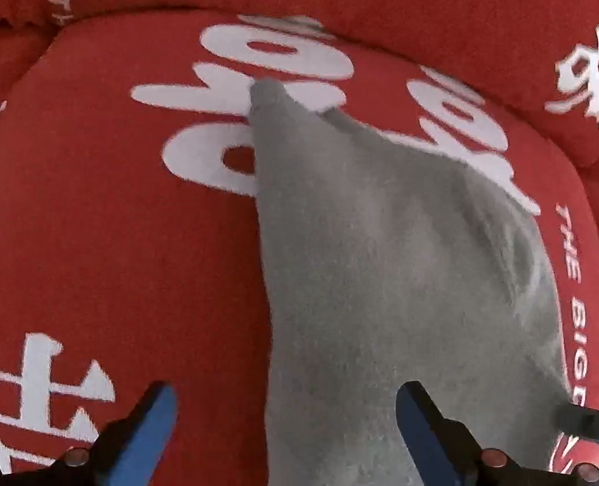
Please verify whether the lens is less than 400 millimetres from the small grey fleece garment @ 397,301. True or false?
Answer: true
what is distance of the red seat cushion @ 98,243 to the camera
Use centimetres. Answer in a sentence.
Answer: The red seat cushion @ 98,243 is at a depth of 18.5 centimetres.
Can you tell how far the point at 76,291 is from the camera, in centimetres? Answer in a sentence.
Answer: From the viewpoint of this photo, the point at 76,291 is 17.2 centimetres away.
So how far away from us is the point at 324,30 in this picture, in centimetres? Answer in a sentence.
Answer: Measured from the camera, the point at 324,30 is 31.3 centimetres away.
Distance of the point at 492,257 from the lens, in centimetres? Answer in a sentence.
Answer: The distance between the lens and the point at 492,257 is 20.0 centimetres.
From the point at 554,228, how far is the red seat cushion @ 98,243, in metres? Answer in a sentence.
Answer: The segment joining the point at 554,228 and the red seat cushion @ 98,243 has a length of 0.437 metres.
